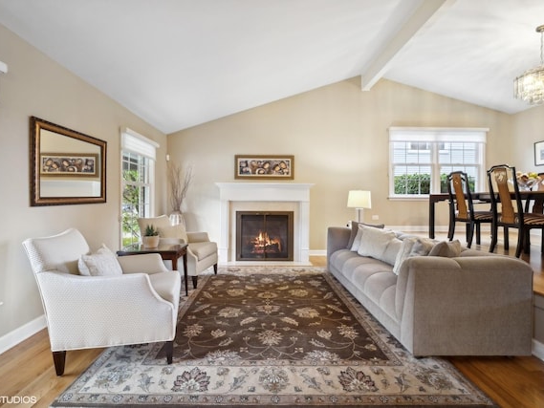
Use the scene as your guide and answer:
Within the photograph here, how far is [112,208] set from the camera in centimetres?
351

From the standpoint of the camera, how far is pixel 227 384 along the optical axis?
1.65 metres

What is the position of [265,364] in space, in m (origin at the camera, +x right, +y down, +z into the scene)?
(-0.05, 1.07, 1.86)

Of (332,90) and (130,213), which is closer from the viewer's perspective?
(130,213)

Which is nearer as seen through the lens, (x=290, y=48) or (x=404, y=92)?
(x=290, y=48)

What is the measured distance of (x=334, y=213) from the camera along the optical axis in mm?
5496

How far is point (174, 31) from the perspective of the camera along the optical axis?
250 cm

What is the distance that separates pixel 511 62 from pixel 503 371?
4.47m

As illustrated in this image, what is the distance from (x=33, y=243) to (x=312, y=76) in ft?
14.6

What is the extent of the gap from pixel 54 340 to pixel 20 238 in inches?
37.4

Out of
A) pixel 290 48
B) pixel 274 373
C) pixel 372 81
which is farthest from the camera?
pixel 372 81

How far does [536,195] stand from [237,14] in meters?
3.57

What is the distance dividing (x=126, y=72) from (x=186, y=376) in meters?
2.96

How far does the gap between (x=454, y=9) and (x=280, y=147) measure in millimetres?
3105

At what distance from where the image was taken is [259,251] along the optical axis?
5.11 metres

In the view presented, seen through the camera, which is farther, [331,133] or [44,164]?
[331,133]

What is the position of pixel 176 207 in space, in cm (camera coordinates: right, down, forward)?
(-182, 7, 523)

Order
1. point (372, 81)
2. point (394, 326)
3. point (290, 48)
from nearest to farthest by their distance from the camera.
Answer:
point (394, 326)
point (290, 48)
point (372, 81)

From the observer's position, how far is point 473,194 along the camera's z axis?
12.8 ft

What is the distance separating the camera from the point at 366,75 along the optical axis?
5235mm

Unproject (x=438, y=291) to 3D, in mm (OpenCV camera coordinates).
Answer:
(1132, 600, 1936)

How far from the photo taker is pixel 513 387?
1.69 meters

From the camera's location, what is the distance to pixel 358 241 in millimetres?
3718
